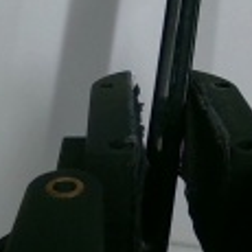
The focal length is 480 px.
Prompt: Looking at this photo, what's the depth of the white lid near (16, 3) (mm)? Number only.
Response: 134

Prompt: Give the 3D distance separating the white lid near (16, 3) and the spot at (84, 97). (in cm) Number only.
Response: 3.3

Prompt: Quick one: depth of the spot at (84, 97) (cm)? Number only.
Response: 13.8

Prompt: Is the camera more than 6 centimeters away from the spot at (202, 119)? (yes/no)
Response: Yes

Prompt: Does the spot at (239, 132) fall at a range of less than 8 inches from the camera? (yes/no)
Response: Yes

